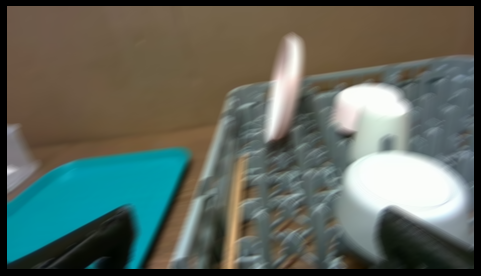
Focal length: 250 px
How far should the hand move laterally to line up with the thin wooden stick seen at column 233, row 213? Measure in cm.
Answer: 2.8cm left
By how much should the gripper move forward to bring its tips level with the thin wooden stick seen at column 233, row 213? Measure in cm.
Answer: ~17.1cm
